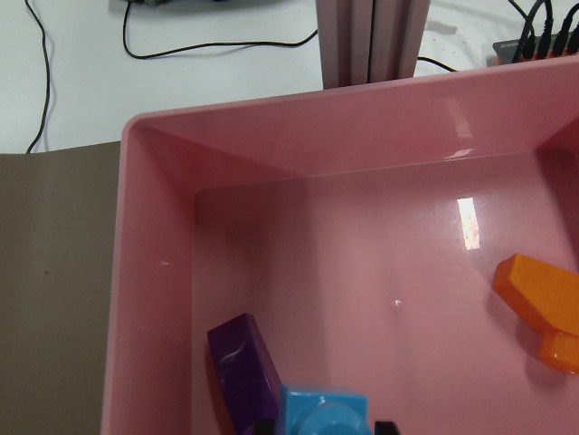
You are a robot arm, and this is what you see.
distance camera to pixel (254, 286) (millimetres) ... 319
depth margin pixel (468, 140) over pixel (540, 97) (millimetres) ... 44
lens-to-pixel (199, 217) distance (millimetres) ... 344
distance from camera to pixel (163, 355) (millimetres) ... 268
